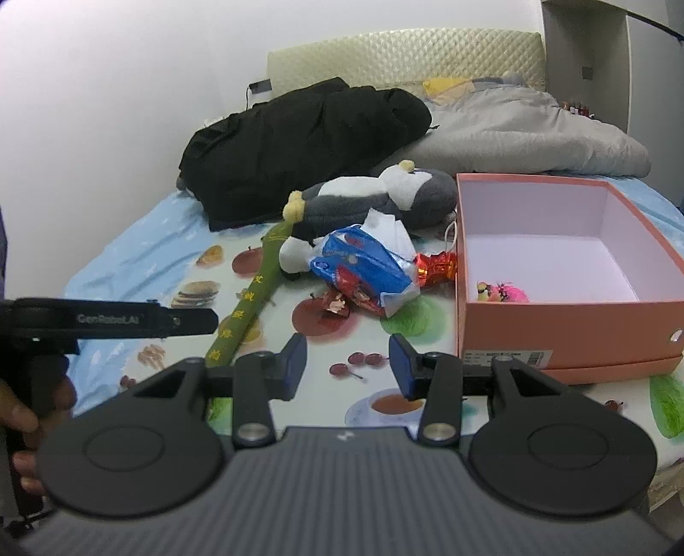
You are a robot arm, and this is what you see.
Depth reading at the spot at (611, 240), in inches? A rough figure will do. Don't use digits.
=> seventeen inches
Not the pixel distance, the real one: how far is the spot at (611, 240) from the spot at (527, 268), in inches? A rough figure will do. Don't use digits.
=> eight inches
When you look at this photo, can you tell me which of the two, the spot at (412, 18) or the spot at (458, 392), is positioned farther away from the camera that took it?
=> the spot at (412, 18)
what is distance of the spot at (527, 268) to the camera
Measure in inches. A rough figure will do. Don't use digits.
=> eighteen inches
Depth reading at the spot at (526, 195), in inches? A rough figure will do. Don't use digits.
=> nineteen inches
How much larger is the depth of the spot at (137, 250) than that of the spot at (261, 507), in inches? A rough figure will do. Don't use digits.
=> twenty-seven inches
